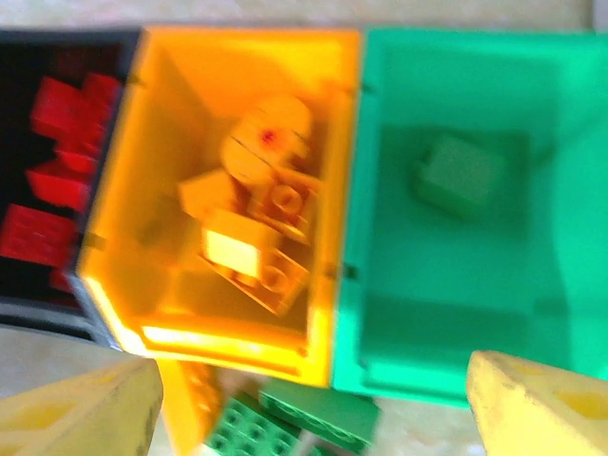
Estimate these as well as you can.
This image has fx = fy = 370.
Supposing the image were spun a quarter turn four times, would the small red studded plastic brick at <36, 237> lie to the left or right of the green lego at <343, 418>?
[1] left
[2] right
1
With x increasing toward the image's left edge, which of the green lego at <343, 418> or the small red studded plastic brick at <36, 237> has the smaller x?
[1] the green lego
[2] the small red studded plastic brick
1
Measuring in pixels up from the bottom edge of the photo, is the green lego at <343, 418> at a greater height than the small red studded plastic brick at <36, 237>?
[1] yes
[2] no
2
